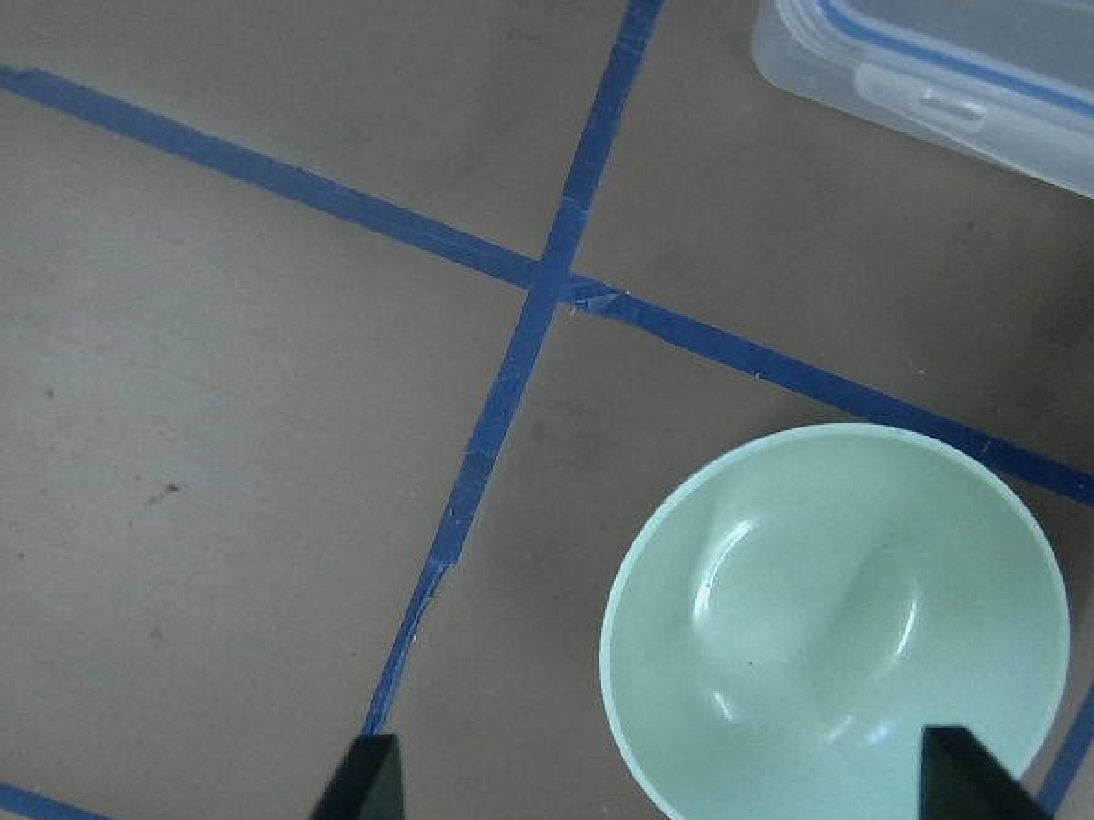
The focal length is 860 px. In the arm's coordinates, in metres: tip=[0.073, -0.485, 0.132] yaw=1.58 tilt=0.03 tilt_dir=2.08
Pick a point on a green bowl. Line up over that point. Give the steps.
Green bowl: at (843, 587)
Where the gripper would land: (624, 610)
Error right in the image ≈ 0.078 m
Error up in the image ≈ -0.007 m, ignoring height (the point only appears above the landing spot because of the viewpoint)
Image right, in the arm's axes = (cos(yaw), sin(yaw)) = (cos(1.58), sin(1.58)) = (-0.009, 1.000)
Image up, in the arm's axes = (-sin(yaw), cos(yaw)) = (-1.000, -0.009)
Move = error right × image right + error up × image up = 0.078 × (-0.009, 1.000) + (-0.007) × (-1.000, -0.009) = (0.006, 0.078) m
Goal = tip + move = (0.073, -0.485) + (0.006, 0.078) = (0.079, -0.407) m
Length of the move = √(0.006² + 0.078²) = 0.078 m
Lined up already (within 0.02 m)? 0.078 ≥ 0.02, so no
